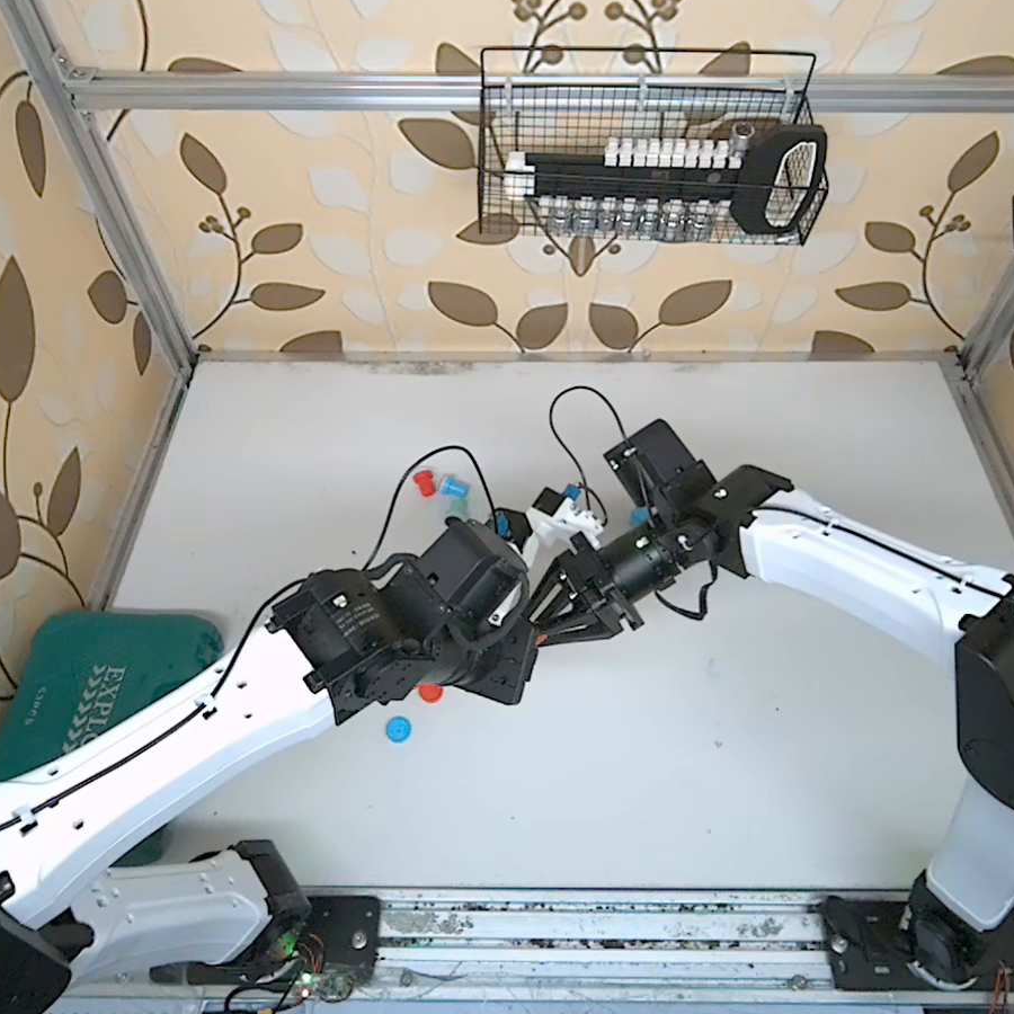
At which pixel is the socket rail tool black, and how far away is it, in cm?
(766, 176), 84.6 cm
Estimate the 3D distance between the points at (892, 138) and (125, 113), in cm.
90.9
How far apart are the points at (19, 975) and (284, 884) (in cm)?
28.9
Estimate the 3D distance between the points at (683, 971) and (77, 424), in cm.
88.7
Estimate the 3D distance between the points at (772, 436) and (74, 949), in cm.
99.1
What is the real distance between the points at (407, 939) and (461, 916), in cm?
5.3
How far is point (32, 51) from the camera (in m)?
0.88
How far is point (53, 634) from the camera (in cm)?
90.0
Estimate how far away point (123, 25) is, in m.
0.89
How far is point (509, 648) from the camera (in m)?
0.65
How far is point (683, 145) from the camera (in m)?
0.82
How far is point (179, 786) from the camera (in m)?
0.44
